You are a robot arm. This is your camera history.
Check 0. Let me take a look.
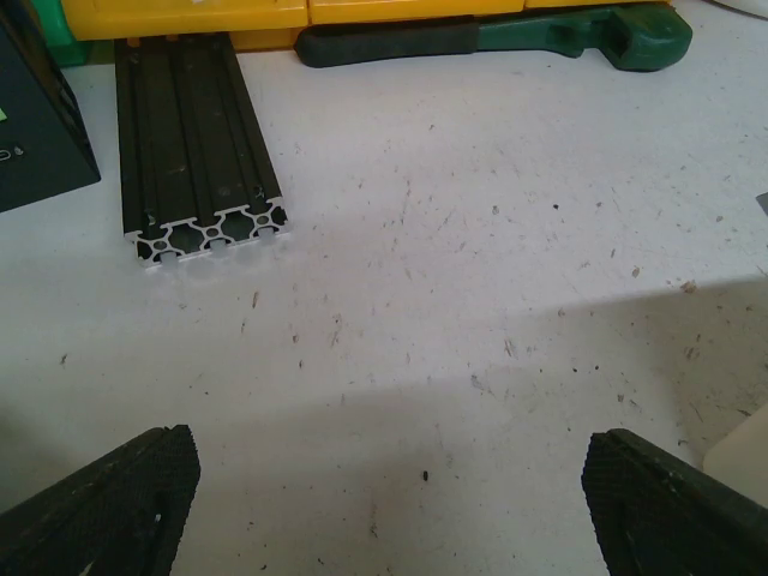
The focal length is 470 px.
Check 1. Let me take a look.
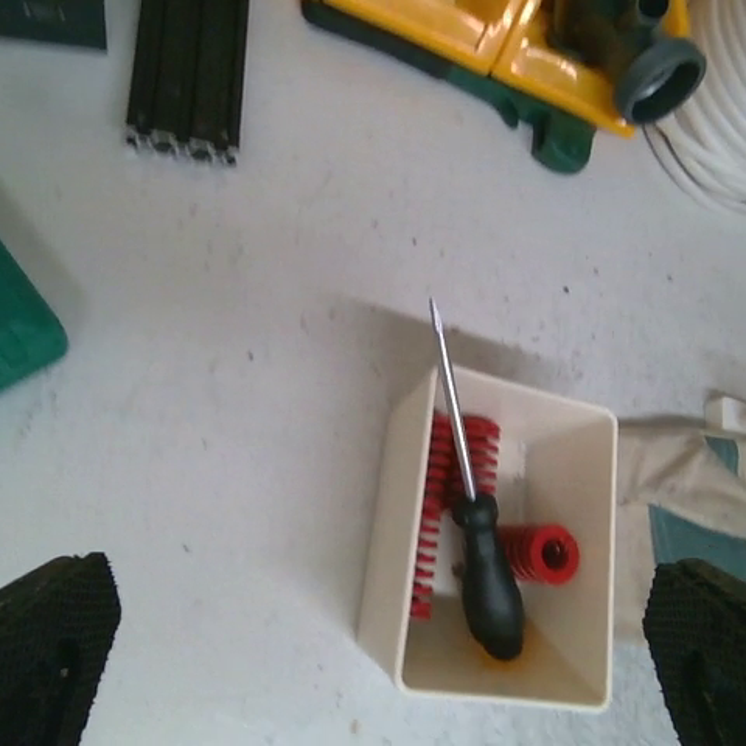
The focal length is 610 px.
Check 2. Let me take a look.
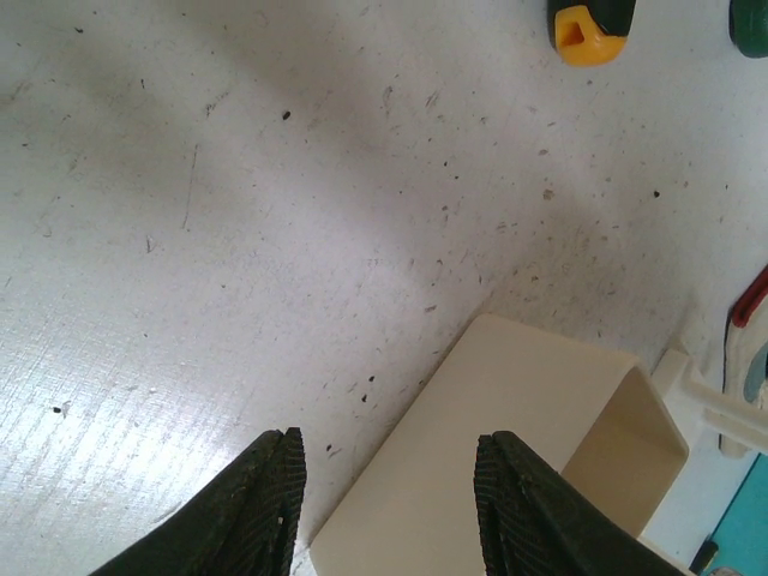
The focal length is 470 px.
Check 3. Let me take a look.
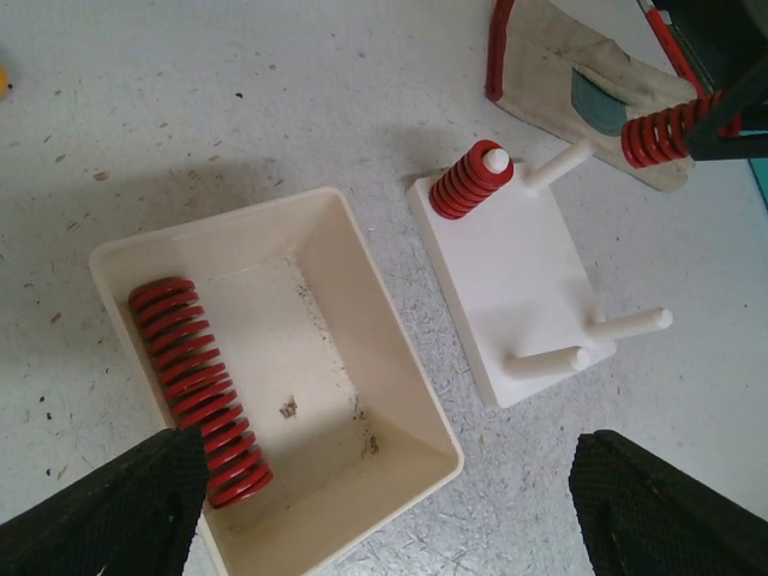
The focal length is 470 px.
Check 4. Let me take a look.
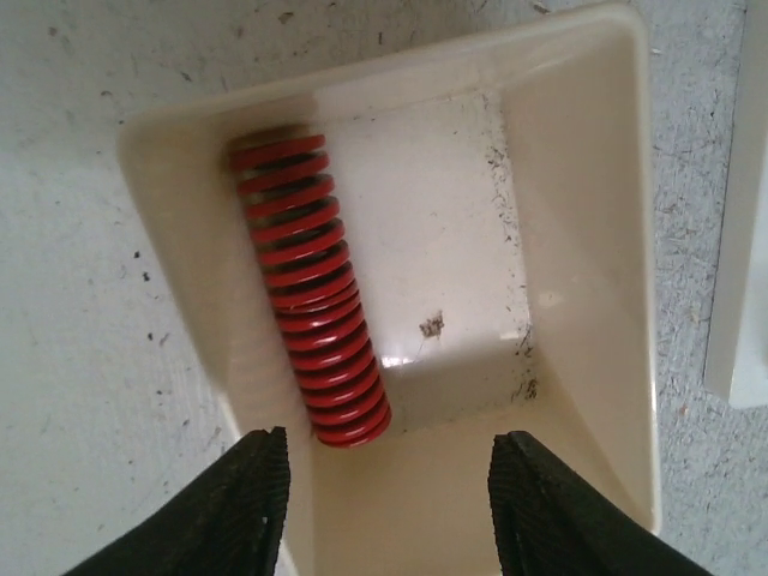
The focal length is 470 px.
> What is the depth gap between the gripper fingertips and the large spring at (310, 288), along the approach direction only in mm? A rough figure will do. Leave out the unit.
61
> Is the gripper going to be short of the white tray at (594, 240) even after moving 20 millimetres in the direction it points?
Yes.
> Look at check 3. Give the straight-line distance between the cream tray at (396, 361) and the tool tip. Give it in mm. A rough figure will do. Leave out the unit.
130
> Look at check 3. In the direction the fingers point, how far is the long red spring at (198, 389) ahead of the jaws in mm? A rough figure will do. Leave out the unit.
100
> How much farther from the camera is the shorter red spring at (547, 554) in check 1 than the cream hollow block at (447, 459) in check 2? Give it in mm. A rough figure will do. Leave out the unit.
142
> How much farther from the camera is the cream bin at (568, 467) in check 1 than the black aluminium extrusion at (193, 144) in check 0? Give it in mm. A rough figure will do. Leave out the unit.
133
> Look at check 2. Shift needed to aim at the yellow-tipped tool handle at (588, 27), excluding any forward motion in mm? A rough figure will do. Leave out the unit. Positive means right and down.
(67, -86)
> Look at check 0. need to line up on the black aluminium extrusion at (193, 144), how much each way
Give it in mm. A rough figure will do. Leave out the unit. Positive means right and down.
(-88, -43)
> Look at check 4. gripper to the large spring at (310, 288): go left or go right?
left
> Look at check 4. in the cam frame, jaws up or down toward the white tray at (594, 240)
up
